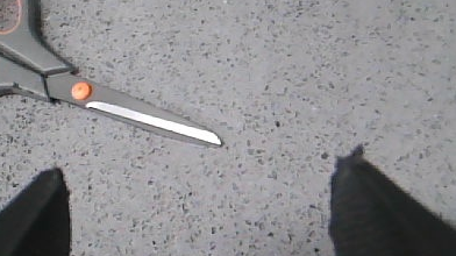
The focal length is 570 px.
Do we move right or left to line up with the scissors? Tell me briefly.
Left.
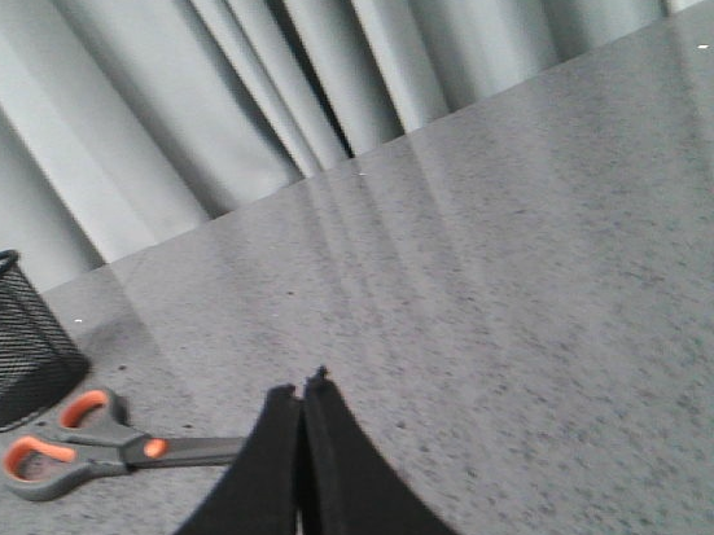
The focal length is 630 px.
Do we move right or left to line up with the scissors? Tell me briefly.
Left.
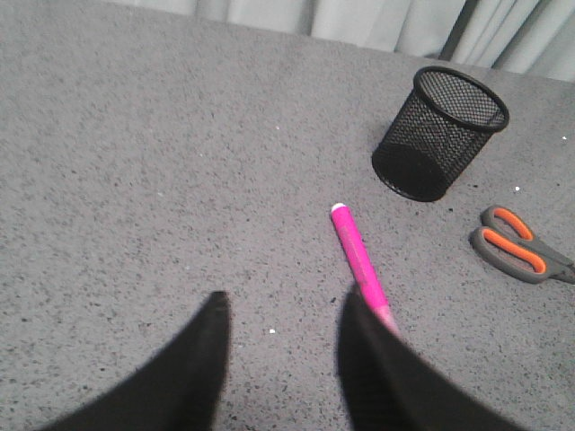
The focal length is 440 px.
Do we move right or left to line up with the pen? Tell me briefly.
Right.
